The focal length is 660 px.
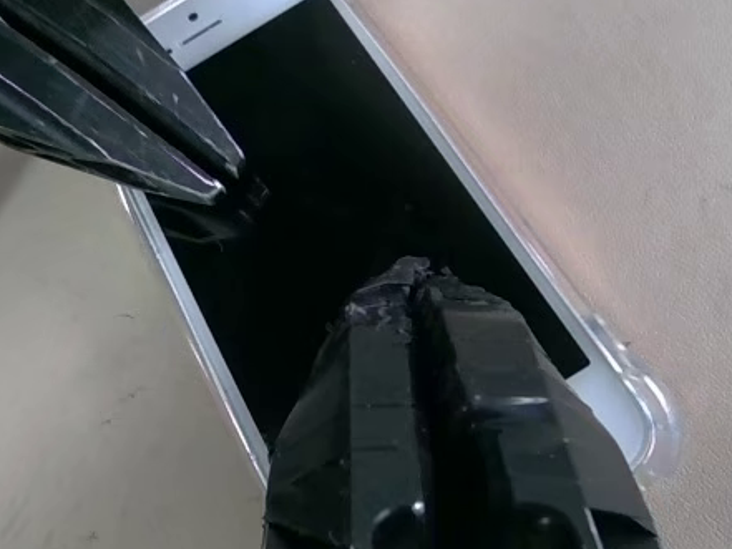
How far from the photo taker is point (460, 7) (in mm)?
119

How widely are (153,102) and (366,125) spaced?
3.7cm

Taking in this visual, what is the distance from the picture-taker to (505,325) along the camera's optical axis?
78 millimetres

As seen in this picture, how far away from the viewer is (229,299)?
116mm

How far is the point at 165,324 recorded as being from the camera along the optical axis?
0.394 feet

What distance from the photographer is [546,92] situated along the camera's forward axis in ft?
0.369

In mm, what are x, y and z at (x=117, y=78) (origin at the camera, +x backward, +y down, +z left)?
(-98, -30, 38)

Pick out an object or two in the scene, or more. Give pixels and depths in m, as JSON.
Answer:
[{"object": "case", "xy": [648, 412], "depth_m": 0.097}]

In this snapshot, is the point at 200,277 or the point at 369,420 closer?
the point at 369,420

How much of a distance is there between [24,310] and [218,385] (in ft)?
0.153

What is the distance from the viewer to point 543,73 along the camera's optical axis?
11.3 cm

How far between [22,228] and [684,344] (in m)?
0.124

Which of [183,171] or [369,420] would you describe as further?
[183,171]

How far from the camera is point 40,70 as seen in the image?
0.312 feet

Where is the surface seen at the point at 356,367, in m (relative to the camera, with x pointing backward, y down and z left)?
(-0.068, 0.010, 0.001)

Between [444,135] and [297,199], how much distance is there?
28mm

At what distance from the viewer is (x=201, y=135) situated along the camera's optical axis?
0.101 meters
